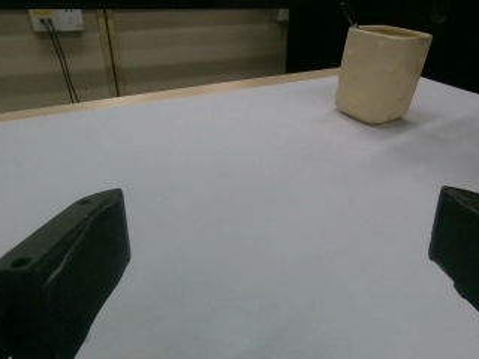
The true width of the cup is 95 millimeters.
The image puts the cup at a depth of 374 millimeters.
